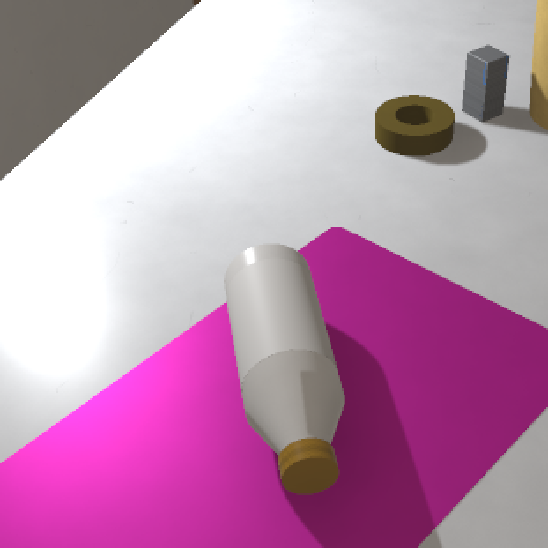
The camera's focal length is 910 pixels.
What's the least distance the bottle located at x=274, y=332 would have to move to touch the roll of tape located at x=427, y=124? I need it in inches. 7.7 inches
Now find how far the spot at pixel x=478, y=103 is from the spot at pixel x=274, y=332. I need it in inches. 14.1 inches
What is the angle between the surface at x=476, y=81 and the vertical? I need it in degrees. 1 deg
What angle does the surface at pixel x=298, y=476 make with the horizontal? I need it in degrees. 90 deg
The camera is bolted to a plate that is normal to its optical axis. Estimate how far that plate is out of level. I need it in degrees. 51 deg
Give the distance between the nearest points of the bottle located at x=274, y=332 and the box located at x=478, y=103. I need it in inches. 10.6 inches
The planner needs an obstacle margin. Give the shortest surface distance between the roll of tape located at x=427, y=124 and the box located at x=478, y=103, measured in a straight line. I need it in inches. 1.0 inches
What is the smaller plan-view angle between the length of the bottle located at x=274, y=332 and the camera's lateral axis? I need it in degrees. 82 deg
